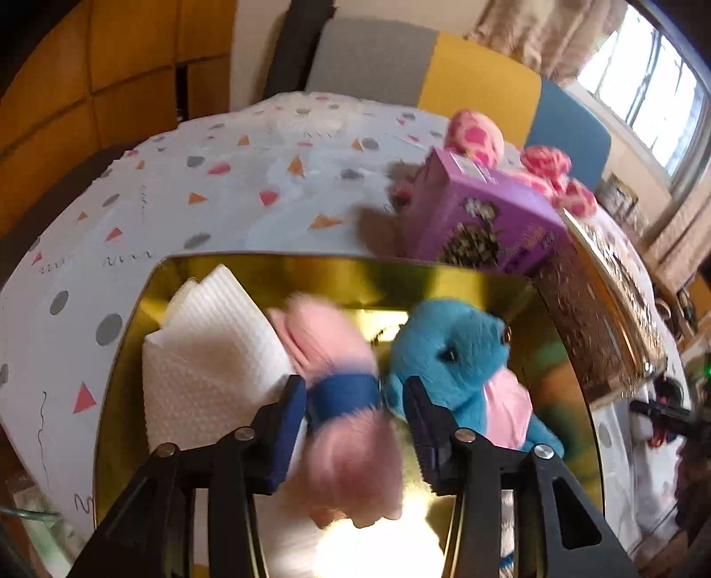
Can you see a blue plush toy?
Answer:
Yes
Point to the purple box, then give the depth in inches.
Answer:
(485, 218), 6.6 inches
What's the distance from my viewpoint to the spot at pixel (279, 452) (inches)?
Answer:
Its depth is about 2.8 inches.
Please report the distance between the lens and the spot at pixel (477, 318). [inches]
Answer:
Maybe 5.1 inches.
Note to self: check how much farther the gold tray seen at (445, 276) is from the camera than the spot at pixel (128, 327). [inches]
Answer:
Roughly 2.7 inches.
